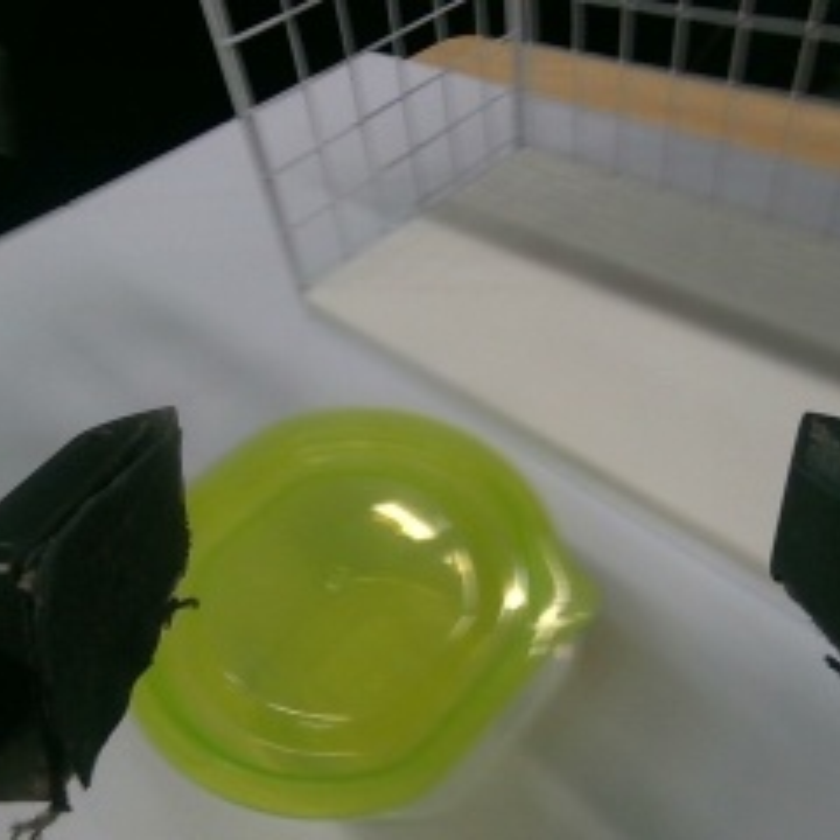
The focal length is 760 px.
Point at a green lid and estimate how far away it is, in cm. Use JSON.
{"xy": [393, 593], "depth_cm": 18.3}
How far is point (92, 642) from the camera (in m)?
0.070
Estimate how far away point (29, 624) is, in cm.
6.1
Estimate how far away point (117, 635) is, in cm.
7.4
